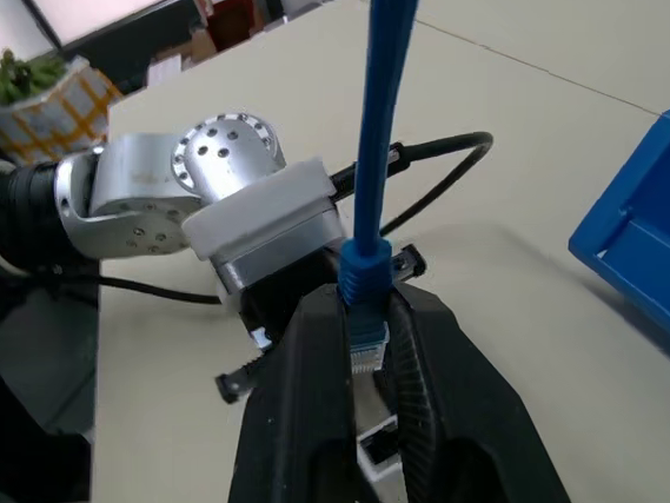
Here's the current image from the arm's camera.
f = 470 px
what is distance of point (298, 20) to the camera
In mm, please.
646 mm

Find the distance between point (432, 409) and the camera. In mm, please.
64 mm

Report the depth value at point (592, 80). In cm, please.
34.9 cm

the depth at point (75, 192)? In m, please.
0.234 m

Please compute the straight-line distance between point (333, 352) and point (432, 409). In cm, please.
1.6 cm

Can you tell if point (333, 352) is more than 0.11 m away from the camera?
No

